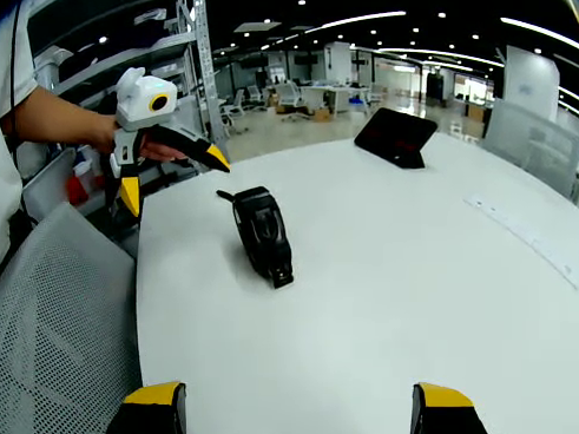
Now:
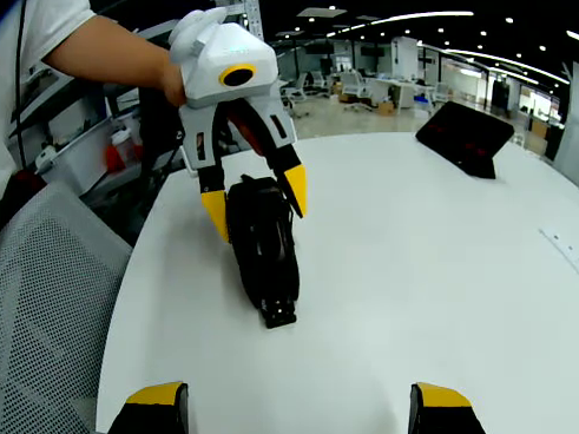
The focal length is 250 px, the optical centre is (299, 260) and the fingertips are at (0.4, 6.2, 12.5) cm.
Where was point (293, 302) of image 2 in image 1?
[291, 269]
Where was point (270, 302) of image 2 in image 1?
[273, 270]
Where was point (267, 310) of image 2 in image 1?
[274, 277]
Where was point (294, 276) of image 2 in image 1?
[288, 250]
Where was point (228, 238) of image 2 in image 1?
[238, 231]
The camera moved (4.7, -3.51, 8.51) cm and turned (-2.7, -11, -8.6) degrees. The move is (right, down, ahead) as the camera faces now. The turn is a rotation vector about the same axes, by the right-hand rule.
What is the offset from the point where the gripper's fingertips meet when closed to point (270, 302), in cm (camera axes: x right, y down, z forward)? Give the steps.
Same point in image 1: (273, 270)
Lens distortion: small
With the camera's turn undone = (273, 270) rotated by (2.7, 11, 8.6) degrees = (321, 258)
Disparity in x = 321 - 270 = 51 px
Pixels from centre = 321 - 299 = 22 px
Depth = (focal length * move right - pixels from centre * move ahead) / disparity = (250 * 4.7 - 22 * 8.51) / 51 = (1175 - 187.22) / 51 = 987.78 / 51 = 19.4 cm
Right of the camera = (x - centre x) * depth / focal length = (270 - 299) * 19.4 / 250 = -2.3 cm
Down from the camera = (y - centre y) * depth / focal length = (302 - 260) * 19.4 / 250 = 3.3 cm
Offset = (right, down, depth) - fingertips = (-2.3, 3.3, 19.4) - (0.4, 6.2, 12.5) = (-2.7, -2.9, 6.9) cm
Would closing now pinch that exact spot? no
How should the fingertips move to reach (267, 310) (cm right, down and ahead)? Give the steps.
Same point in image 1: (274, 277)
Lens distortion: small
With the camera's turn undone = (274, 277) rotated by (2.7, 11, 8.6) degrees = (321, 265)
Disparity in x = 321 - 267 = 54 px
Pixels from centre = 321 - 299 = 22 px
Depth = (focal length * move right - pixels from centre * move ahead) / disparity = (250 * 4.7 - 22 * 8.51) / 54 = (1175 - 187.22) / 54 = 987.78 / 54 = 18.3 cm
Right of the camera = (x - centre x) * depth / focal length = (267 - 299) * 18.3 / 250 = -2.3 cm
Down from the camera = (y - centre y) * depth / focal length = (310 - 260) * 18.3 / 250 = 3.7 cm
Offset = (right, down, depth) - fingertips = (-2.3, 3.7, 18.3) - (0.4, 6.2, 12.5) = (-2.7, -2.5, 5.8) cm
Would closing now pinch that exact spot? no
